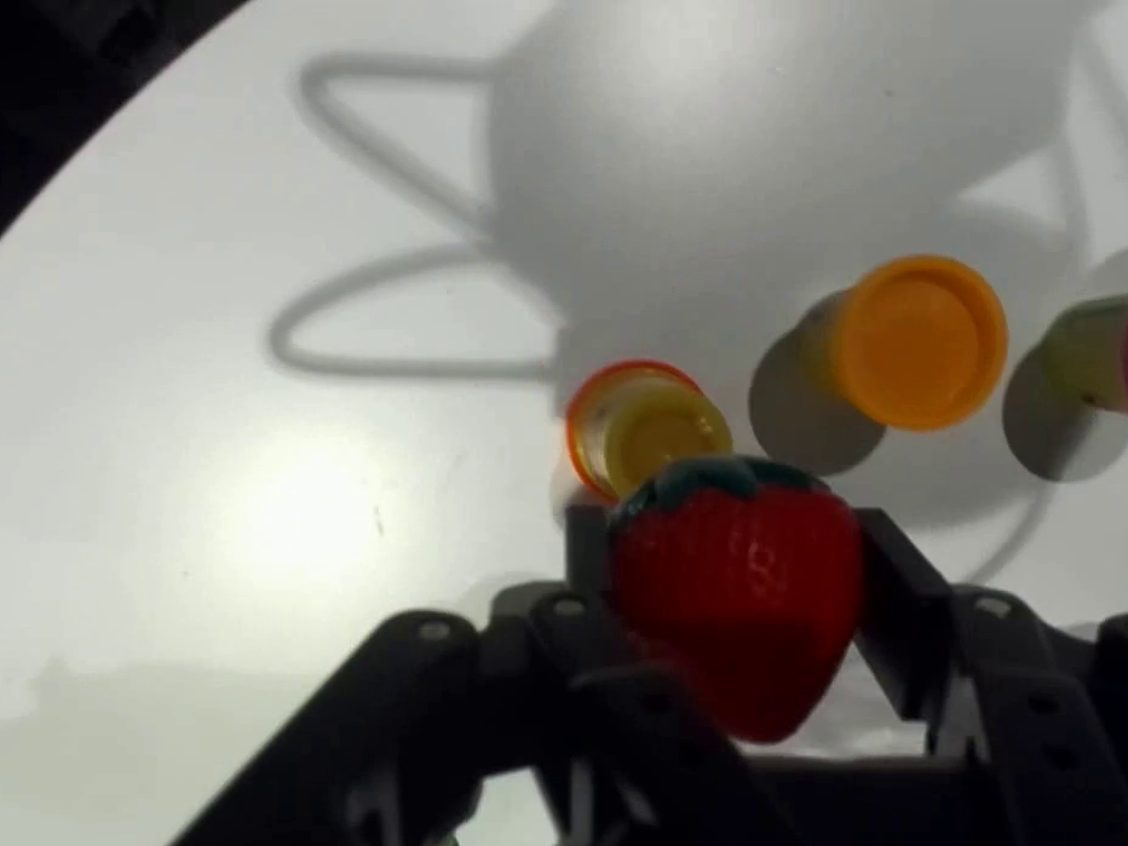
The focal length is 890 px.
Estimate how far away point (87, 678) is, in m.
0.302
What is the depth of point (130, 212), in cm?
28.6
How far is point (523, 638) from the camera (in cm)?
12.5
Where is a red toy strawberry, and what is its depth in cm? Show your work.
Position in the image: (740, 593)
Opposite edges: (653, 479), (836, 671)
Apparent span = √((836 − 653)² + (671 − 479)²) = 265 px
True span ≈ 4.3 cm
Depth = focal length × true span / apparent span = 890 × 4.3 / 265 = 14.4 cm
